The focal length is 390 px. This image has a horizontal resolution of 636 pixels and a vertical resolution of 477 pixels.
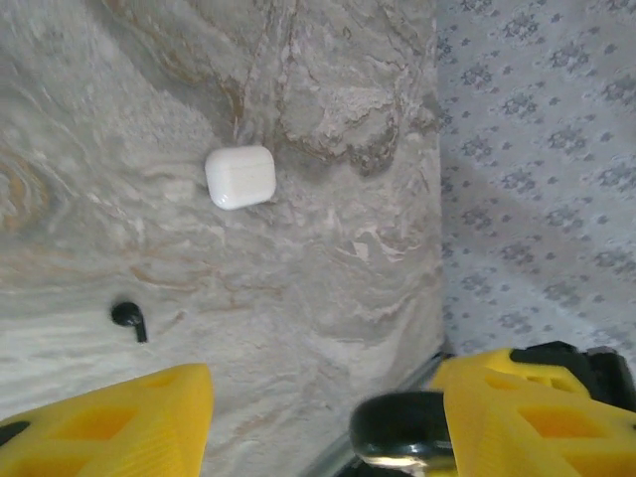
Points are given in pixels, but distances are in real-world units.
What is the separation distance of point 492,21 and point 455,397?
68.8 cm

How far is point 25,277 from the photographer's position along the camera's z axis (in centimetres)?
20.4

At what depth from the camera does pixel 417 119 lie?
54.1 cm

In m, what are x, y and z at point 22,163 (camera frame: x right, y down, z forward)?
(-0.157, -0.040, 0.201)

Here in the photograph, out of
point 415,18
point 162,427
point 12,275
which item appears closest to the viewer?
point 162,427

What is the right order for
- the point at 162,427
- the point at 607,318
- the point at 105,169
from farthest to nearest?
1. the point at 607,318
2. the point at 105,169
3. the point at 162,427

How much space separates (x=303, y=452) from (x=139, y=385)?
1.189 ft

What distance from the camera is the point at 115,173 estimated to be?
0.238m

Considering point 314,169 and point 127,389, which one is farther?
point 314,169

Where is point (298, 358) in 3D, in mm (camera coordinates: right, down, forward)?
(-23, 115, 376)

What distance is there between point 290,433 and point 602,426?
0.356 meters

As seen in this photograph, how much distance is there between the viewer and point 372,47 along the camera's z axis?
17.56 inches

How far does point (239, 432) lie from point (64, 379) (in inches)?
6.03

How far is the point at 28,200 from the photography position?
0.669ft

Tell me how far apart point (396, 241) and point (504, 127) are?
0.284 meters

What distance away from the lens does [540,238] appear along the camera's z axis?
1.978ft

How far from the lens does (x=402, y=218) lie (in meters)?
0.523

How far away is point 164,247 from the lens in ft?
0.867

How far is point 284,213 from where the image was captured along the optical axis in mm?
352

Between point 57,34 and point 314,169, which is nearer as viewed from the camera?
point 57,34

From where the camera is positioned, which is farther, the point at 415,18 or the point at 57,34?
the point at 415,18

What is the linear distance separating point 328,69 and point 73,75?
0.780ft

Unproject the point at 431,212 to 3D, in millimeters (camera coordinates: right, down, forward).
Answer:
(165, -41, 592)
